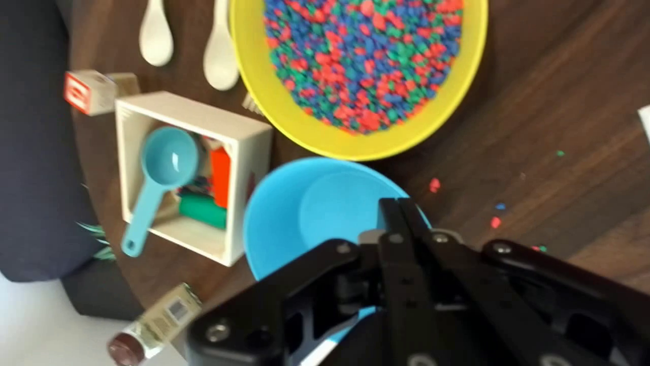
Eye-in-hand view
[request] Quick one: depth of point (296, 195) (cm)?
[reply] 36.3 cm.
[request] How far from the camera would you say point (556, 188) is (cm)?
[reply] 29.5 cm.
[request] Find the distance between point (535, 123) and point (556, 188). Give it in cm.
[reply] 5.6 cm.
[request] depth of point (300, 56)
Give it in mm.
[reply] 298 mm.
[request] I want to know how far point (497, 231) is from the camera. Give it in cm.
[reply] 32.4 cm.
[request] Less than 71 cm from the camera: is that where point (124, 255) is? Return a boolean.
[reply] True
